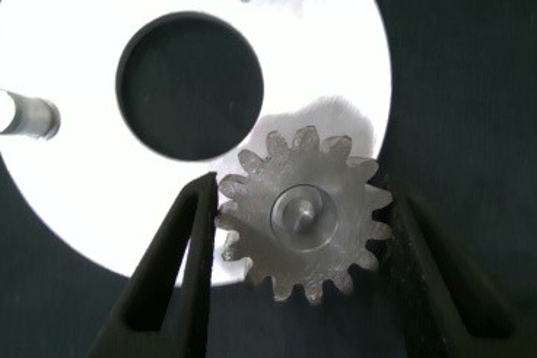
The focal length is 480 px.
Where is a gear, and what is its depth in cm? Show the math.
Location: (295, 218)
Edge pixels: (304, 127), (304, 290)
Size in pixels = 290 - 127 = 163 px
True size ~ 3.9 cm
Depth = focal length * true size / size in pixels = 480 * 3.9 / 163 = 11.5 cm
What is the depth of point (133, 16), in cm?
15.6
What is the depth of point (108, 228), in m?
0.164
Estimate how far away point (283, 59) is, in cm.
15.8
